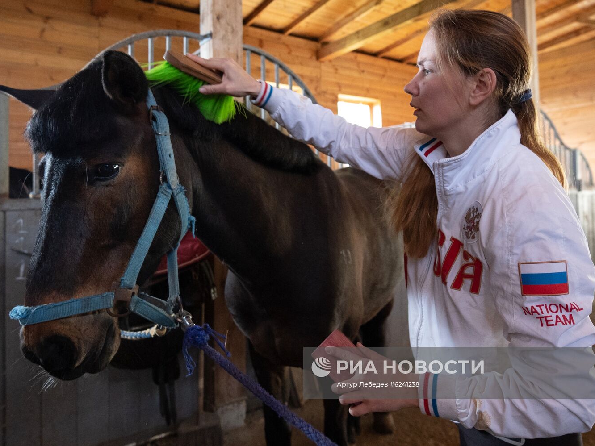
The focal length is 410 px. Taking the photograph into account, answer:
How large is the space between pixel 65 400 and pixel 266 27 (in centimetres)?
562

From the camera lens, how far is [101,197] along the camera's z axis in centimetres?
92

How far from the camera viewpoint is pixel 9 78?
4.35m

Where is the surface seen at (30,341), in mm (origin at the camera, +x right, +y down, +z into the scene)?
(-558, 247, 859)

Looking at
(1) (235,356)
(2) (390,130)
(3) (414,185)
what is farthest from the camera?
(1) (235,356)

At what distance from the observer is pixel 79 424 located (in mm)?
1928

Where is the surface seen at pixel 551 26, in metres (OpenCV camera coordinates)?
(4.05, -3.14, 6.43)

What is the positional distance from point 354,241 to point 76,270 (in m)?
1.03

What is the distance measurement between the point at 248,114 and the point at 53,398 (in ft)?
5.23

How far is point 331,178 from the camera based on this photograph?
63.8 inches

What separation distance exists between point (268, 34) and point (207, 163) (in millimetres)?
5597

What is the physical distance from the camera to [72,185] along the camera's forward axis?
0.91 meters

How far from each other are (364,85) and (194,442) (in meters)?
6.54

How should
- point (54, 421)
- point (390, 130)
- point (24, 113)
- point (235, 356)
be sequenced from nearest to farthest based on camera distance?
point (390, 130) → point (54, 421) → point (235, 356) → point (24, 113)

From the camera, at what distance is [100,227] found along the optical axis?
35.8 inches

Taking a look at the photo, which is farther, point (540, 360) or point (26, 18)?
point (26, 18)

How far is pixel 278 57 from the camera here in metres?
6.23

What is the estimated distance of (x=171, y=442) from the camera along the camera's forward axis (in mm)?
2161

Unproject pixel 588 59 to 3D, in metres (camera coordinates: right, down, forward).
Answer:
(5.25, -2.95, 7.26)

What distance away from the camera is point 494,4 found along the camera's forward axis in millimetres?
5353

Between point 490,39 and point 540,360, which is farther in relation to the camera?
point 490,39

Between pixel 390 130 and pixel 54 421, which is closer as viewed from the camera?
pixel 390 130

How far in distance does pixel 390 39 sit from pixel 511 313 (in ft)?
22.7
